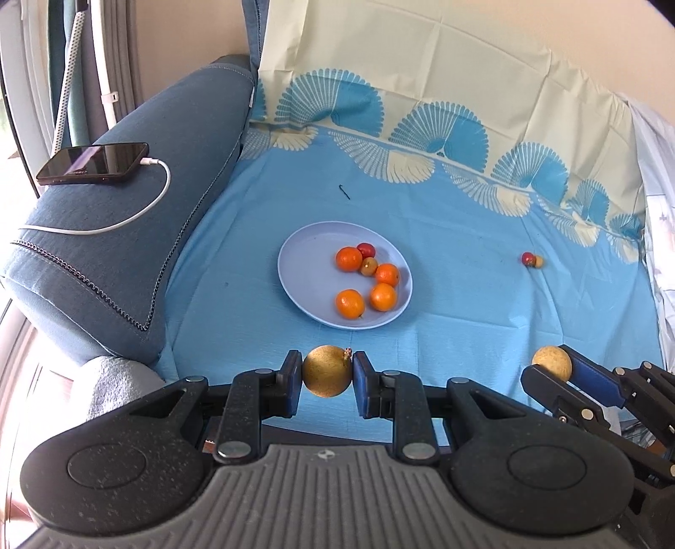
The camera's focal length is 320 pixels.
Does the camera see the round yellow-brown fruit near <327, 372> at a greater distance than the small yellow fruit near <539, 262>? no
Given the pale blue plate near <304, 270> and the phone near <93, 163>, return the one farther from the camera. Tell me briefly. My answer is the pale blue plate.
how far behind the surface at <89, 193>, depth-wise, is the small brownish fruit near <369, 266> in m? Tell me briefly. Estimated 0.187 m.
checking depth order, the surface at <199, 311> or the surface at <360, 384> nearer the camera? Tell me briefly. The surface at <360, 384> is nearer.
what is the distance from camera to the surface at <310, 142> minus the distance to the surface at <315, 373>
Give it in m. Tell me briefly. 0.527 m more distance.
